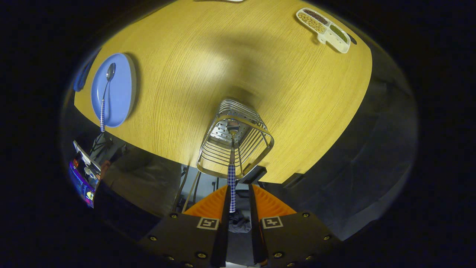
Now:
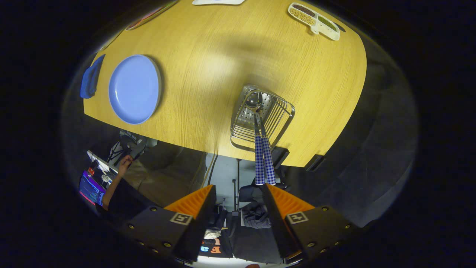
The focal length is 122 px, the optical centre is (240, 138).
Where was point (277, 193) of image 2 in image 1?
on the gripper
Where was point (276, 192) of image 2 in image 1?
on the gripper
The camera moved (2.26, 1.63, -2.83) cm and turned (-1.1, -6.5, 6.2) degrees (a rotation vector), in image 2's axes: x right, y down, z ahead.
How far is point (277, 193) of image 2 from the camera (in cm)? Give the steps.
In image 1: it moves with the camera, so can't triangulate
Estimated depth ≈ 11.5 cm
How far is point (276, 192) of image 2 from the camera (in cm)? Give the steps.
In image 1: it moves with the camera, so can't triangulate
Estimated depth ≈ 11.7 cm
